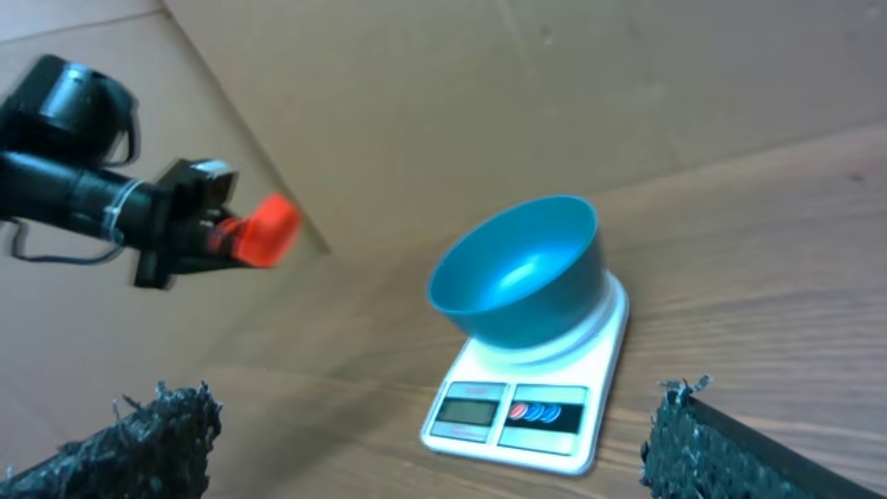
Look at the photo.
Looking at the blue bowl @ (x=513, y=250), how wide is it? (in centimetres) roughly 13.4 centimetres
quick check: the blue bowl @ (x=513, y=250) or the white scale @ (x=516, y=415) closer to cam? The white scale is the nearer one.
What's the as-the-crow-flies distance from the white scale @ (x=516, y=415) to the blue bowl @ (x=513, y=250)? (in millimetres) About 180 millimetres.
